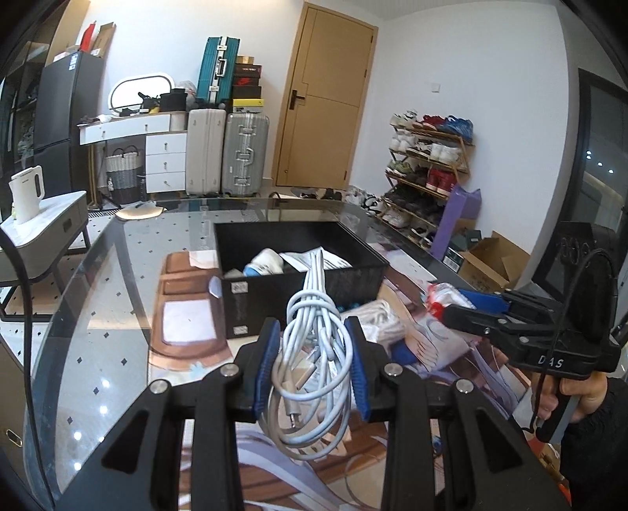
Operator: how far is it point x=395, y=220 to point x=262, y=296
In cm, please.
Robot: The distance is about 193.2 cm.
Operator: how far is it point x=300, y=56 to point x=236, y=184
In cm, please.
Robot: The distance is about 149.6 cm.
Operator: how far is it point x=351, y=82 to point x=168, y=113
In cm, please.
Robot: The distance is about 190.5 cm.
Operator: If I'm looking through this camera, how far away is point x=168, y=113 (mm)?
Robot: About 1314 mm.
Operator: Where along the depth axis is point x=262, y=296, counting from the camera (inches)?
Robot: Approximately 8.1 in.
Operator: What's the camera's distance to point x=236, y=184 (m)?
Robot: Point x=236, y=184 sits about 1.831 m away.
